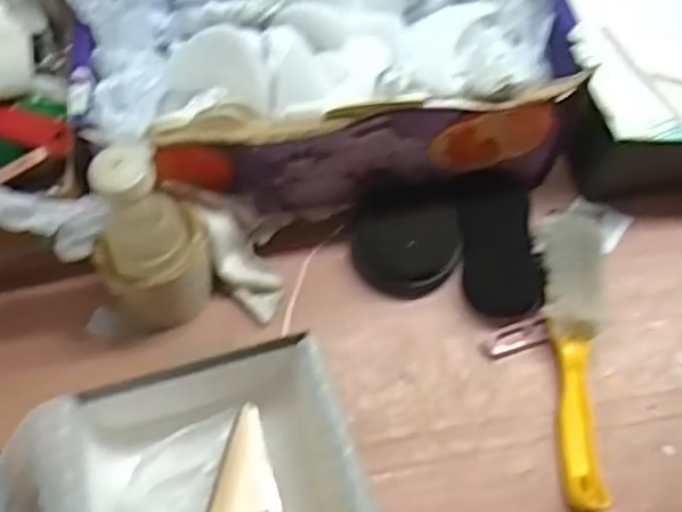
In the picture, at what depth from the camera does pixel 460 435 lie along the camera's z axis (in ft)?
2.06

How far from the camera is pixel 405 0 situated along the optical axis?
0.63 meters

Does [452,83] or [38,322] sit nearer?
[452,83]

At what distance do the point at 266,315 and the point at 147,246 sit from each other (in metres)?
0.13

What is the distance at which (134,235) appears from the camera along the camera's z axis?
56.2 centimetres

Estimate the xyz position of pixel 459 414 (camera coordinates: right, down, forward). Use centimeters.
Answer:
(9.3, 12.4, 63.7)

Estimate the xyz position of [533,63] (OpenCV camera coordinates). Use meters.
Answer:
(0.156, -0.157, 0.644)

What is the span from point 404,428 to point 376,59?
289mm

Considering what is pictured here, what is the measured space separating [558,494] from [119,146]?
40.9 cm

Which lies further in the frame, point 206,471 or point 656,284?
point 656,284

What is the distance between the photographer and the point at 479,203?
69.6 centimetres

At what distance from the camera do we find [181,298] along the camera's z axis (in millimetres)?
659

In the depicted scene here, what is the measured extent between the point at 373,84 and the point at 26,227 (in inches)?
11.09

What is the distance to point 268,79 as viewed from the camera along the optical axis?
1.996 feet

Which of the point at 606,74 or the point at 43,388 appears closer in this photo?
the point at 43,388

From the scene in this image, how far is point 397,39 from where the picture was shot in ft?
2.05

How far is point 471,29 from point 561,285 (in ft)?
0.71

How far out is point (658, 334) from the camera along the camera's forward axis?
0.66m

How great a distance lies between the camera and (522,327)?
2.178 ft

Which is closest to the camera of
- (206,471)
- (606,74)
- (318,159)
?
(206,471)

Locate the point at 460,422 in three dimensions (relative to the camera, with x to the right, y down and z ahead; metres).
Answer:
(0.093, 0.130, 0.633)

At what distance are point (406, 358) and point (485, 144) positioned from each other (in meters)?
0.19

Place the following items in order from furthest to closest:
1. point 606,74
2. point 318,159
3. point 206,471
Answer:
point 606,74 > point 318,159 > point 206,471
